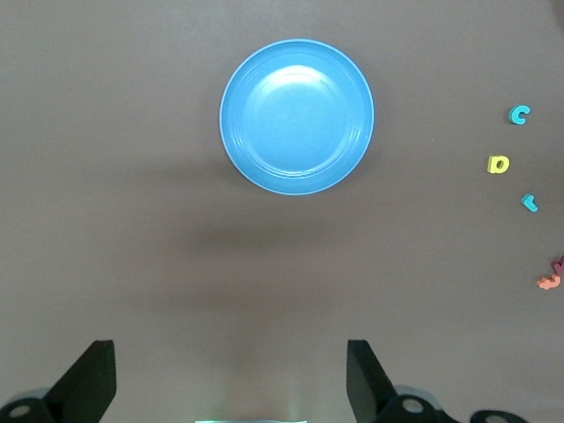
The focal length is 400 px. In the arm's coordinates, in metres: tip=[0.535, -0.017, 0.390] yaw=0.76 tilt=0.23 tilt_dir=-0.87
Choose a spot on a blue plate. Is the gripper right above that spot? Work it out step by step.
Blue plate: pixel (297, 117)
Spot straight below the gripper: (252, 155)
Error right in the image ≈ 0.060 m
Error up in the image ≈ 0.048 m
Image right, in the arm's axes = (cos(yaw), sin(yaw)) = (cos(0.76), sin(0.76)) = (0.725, 0.689)
Image up, in the arm's axes = (-sin(yaw), cos(yaw)) = (-0.689, 0.725)
Move = error right × image right + error up × image up = 0.060 × (0.725, 0.689) + 0.048 × (-0.689, 0.725) = (0.010, 0.076) m
New position = tip + move = (0.535, -0.017) + (0.010, 0.076) = (0.545, 0.059) m
Distance to move = √(0.010² + 0.076²) = 0.077 m
Lined up (within 0.02 m)? 0.077 ≥ 0.02, so no
